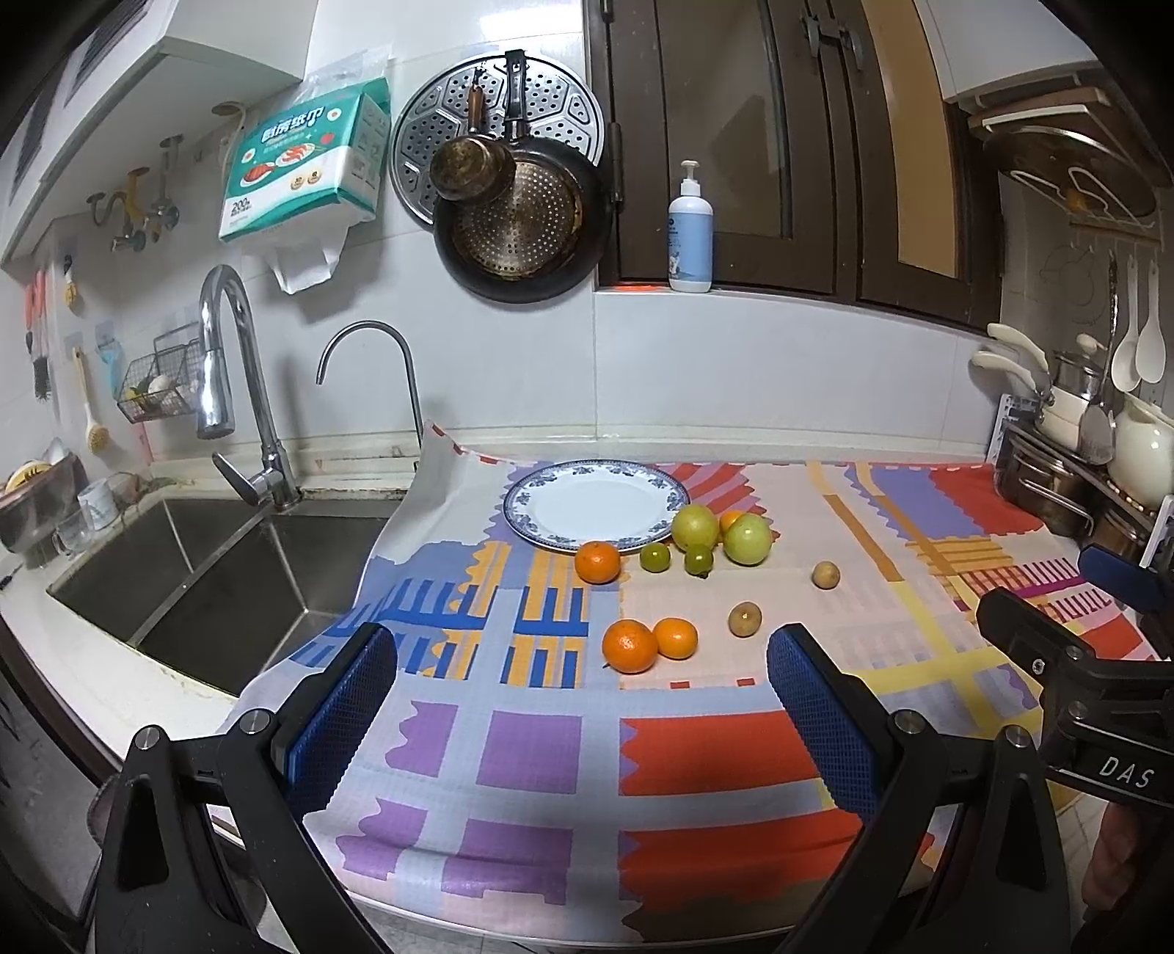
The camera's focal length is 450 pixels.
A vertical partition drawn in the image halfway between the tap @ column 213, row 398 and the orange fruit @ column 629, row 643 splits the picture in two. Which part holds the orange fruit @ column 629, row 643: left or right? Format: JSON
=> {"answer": "right"}
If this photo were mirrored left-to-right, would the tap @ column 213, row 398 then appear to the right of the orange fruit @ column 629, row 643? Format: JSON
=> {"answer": "yes"}
